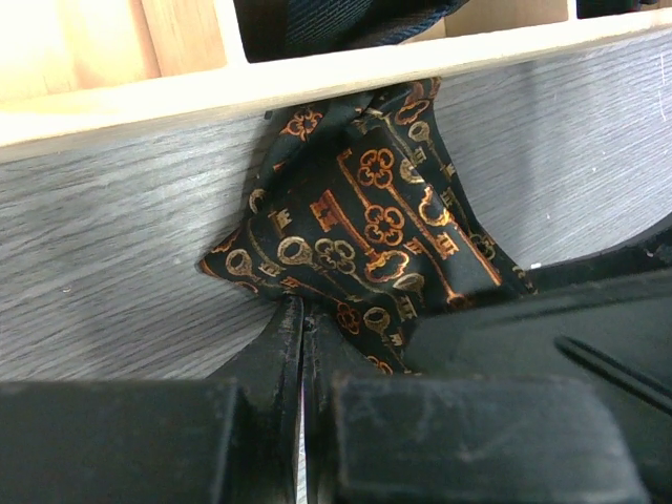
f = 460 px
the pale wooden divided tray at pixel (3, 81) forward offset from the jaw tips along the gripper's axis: 1.2cm
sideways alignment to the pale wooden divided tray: 6.6cm to the left
